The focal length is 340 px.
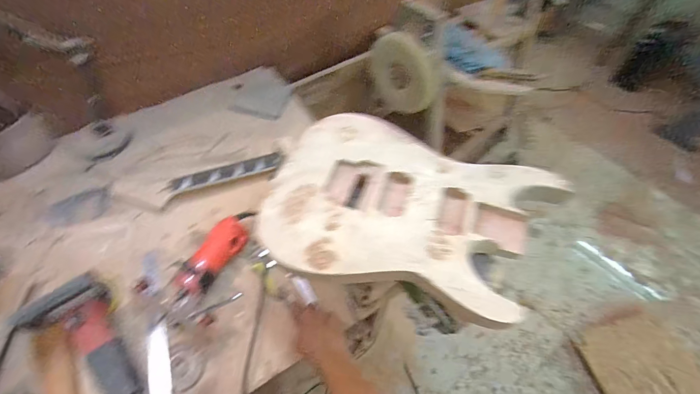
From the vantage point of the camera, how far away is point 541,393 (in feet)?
4.102

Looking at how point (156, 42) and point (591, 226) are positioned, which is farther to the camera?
point (591, 226)

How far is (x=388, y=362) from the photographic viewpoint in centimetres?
128.4

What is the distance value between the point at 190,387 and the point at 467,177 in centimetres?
61.5

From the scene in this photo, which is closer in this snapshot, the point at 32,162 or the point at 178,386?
the point at 178,386

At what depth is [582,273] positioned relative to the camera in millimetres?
1477

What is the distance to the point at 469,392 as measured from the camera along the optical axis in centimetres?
121.7

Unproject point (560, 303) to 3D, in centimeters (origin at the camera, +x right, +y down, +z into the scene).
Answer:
(82.4, 41.6, 132.0)

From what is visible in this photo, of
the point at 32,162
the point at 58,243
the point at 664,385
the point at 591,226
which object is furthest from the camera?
the point at 591,226

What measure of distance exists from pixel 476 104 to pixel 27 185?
1709 mm

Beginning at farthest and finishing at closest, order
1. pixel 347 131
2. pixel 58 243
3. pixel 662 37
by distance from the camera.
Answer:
pixel 662 37 → pixel 58 243 → pixel 347 131

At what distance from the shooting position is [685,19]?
5.549ft

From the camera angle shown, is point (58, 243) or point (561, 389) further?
point (561, 389)

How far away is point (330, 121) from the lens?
0.578m

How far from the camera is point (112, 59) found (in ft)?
2.940

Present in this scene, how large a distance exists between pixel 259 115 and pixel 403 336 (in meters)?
0.946

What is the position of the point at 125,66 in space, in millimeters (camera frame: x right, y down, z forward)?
(-615, -358, 921)

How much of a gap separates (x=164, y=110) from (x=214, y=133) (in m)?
0.183

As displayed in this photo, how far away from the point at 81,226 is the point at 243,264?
40.6 cm

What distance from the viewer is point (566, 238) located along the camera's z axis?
5.276ft

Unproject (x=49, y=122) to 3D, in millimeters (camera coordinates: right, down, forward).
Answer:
(-792, -196, 887)

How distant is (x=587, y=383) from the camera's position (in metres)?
1.197

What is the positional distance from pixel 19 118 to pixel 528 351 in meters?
1.768
